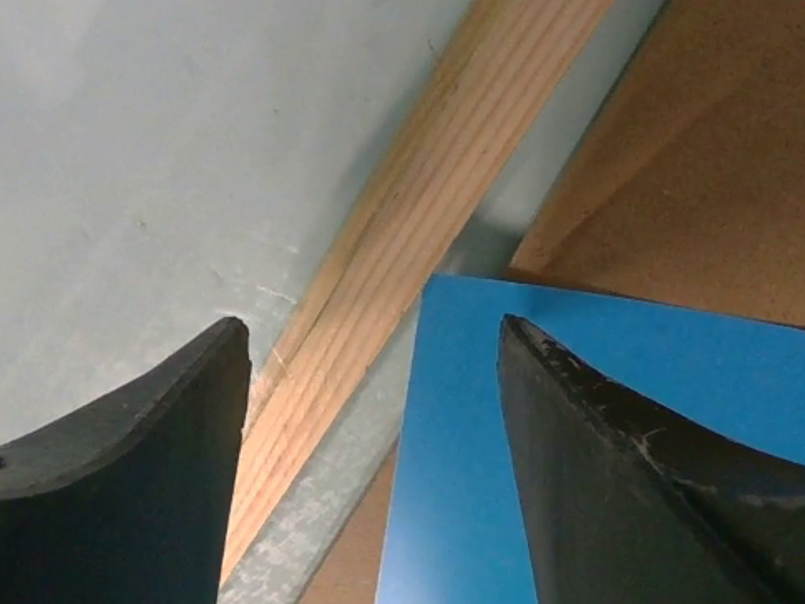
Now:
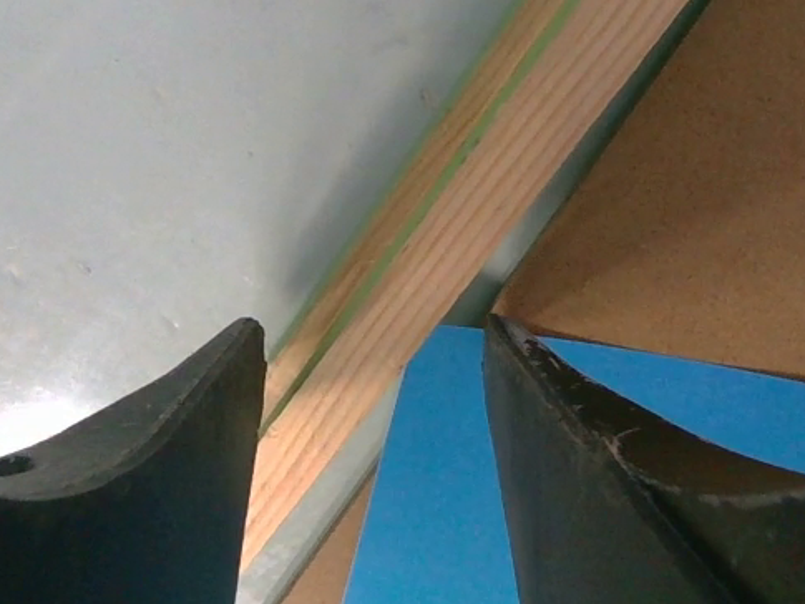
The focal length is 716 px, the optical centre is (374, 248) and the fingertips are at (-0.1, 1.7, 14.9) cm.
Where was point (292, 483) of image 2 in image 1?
[310, 426]
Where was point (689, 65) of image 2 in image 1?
out of view
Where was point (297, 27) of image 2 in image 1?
out of view
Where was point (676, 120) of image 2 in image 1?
[692, 53]
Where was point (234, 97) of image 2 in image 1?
[257, 58]
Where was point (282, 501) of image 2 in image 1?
[302, 443]
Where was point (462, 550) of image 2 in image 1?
[497, 508]
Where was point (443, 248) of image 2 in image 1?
[435, 190]
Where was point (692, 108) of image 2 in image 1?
[709, 40]
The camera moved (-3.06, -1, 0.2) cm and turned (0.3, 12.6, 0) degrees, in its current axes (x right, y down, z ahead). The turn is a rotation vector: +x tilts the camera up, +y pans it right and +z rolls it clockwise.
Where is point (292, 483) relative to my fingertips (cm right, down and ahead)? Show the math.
Match in image 1: (310, 426)
Lens distortion: small
With the camera's turn undone = (310, 426) rotated by (-0.3, -12.6, 0) degrees = (145, 438)
Disparity in x = 145 − 292 = -147 px
Pixels from centre = 145 − 374 = -229 px
Depth = (focal length × move right − pixels from centre × move ahead) ÷ disparity = (716 × (-3.06) − (-229) × 0.2) ÷ (-147) = (-2190.96 − (-45.8)) ÷ (-147) = -2145.16 ÷ (-147) = 14.6 cm
Right of the camera = (x − centre x) × depth ÷ focal length = (292 − 374) × 14.6 ÷ 716 = -1.7 cm
Down from the camera = (y − centre y) × depth ÷ focal length = (483 − 248) × 14.6 ÷ 716 = 4.8 cm
From the fingertips = (right, down, depth) − fingertips = (-1.7, 4.8, 14.6) − (-0.1, 1.7, 14.9) = (-1.6, 3.1, -0.3) cm
Would closing now pinch that exact spot? maybe
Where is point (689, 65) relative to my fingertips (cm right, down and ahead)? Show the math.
Match in image 1: out of view, so can't triangulate
Depth by eye ≈ 13.6 cm
Right of the camera = (x − centre x) × depth ÷ focal length = (689 − 374) × 13.6 ÷ 716 = 6.0 cm
Down from the camera = (y − centre y) × depth ÷ focal length = (65 − 248) × 13.6 ÷ 716 = -3.5 cm
From the fingertips = (right, down, depth) − fingertips = (6.0, -3.5, 13.6) − (-0.1, 1.7, 14.9) = (6.1, -5.2, -1.3) cm
Would closing now pinch that exact spot? no
